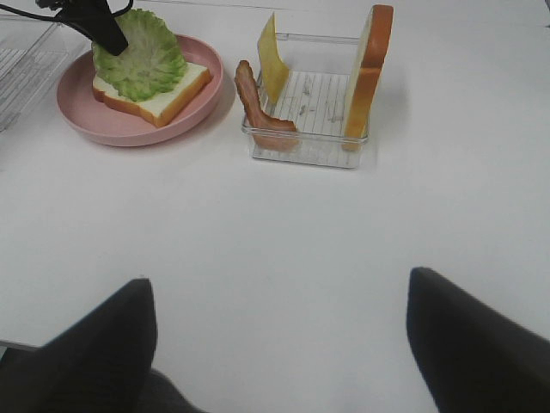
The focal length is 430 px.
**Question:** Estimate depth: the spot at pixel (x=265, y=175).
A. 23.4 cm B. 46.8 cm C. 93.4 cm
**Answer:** B. 46.8 cm

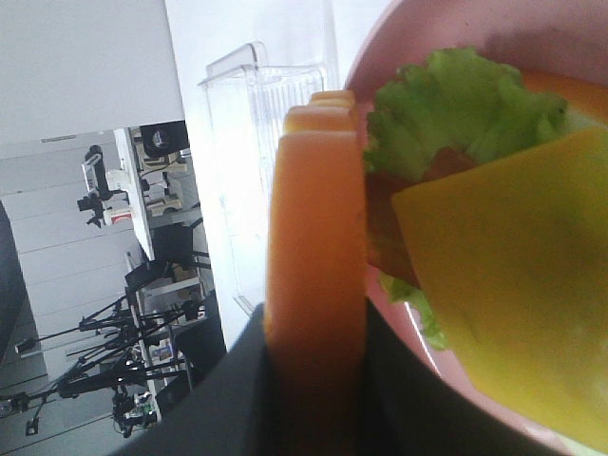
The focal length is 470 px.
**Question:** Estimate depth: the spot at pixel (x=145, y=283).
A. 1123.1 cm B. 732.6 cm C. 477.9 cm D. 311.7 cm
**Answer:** D. 311.7 cm

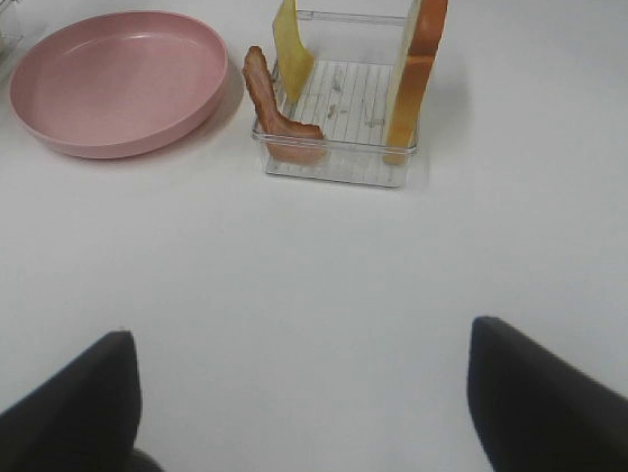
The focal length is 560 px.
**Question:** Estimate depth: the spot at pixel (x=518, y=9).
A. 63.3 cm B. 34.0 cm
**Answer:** A. 63.3 cm

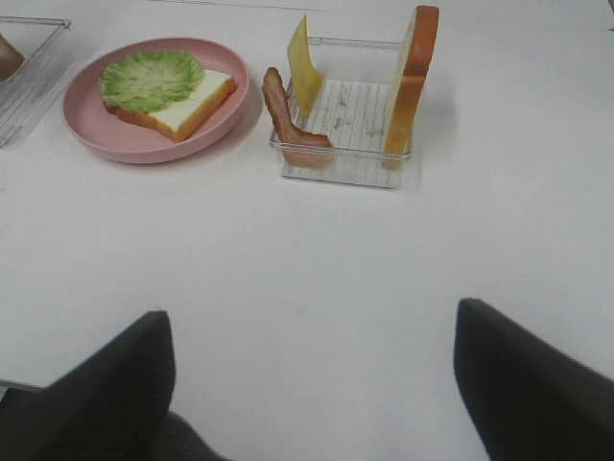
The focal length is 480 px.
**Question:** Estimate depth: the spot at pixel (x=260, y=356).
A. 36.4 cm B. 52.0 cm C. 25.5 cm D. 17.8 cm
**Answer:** A. 36.4 cm

